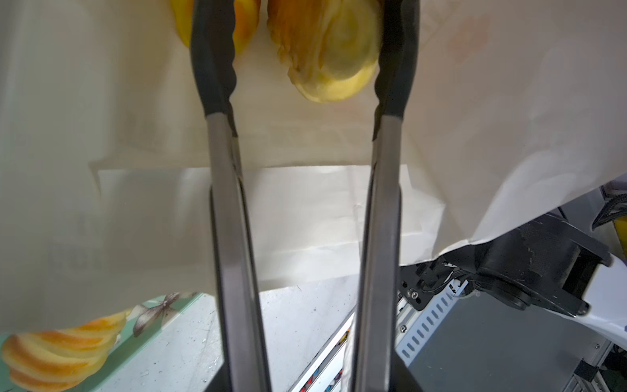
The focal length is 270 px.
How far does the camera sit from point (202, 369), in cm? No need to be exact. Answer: 27 cm.
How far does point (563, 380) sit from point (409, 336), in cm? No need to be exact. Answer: 42 cm.
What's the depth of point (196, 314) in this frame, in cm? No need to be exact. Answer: 27 cm.
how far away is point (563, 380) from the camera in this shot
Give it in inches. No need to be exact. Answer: 20 in.
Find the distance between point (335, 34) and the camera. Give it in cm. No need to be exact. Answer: 11 cm.
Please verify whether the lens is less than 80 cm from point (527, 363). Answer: Yes.
